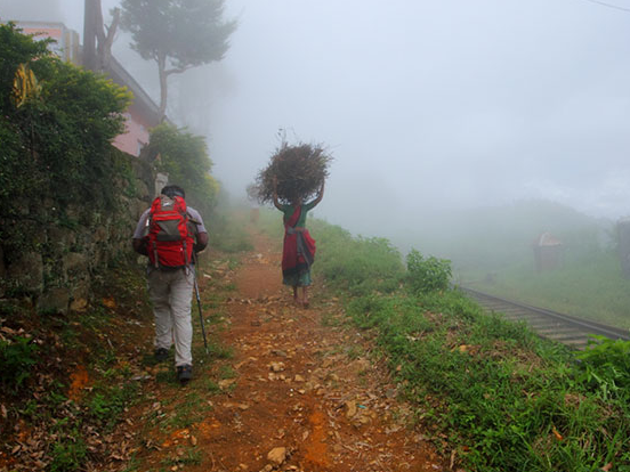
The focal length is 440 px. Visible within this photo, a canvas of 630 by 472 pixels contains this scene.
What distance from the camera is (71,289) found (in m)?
5.10

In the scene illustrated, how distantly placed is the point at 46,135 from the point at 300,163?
375 cm

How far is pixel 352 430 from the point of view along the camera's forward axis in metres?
3.89

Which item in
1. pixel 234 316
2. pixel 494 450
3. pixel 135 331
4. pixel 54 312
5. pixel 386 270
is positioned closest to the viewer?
pixel 494 450

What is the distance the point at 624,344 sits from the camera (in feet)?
12.4

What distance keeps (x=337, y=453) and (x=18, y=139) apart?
4196 millimetres

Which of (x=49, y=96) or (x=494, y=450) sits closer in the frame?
(x=494, y=450)

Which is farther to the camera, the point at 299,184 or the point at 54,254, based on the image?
the point at 299,184

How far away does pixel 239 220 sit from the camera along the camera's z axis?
21645 mm

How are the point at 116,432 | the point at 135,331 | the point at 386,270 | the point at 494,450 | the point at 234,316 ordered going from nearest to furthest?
the point at 494,450, the point at 116,432, the point at 135,331, the point at 234,316, the point at 386,270

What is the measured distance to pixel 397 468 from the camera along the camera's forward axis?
11.1ft

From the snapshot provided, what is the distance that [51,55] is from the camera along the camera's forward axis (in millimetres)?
5540

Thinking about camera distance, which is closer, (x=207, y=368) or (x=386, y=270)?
(x=207, y=368)

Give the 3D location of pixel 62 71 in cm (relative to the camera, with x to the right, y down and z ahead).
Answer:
(-314, -209, 568)

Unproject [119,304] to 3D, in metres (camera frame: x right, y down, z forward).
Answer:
(-2.44, 0.85, 5.90)

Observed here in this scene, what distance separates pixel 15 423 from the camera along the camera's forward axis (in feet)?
11.4

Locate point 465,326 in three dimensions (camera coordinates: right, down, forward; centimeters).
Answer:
(185, 110, 525)

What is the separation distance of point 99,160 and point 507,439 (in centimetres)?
564

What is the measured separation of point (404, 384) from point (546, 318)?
9.10m

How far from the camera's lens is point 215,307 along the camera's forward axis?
285 inches

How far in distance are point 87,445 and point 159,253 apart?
1741 millimetres

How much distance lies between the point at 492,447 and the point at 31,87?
18.2 feet

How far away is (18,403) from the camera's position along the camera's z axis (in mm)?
3616
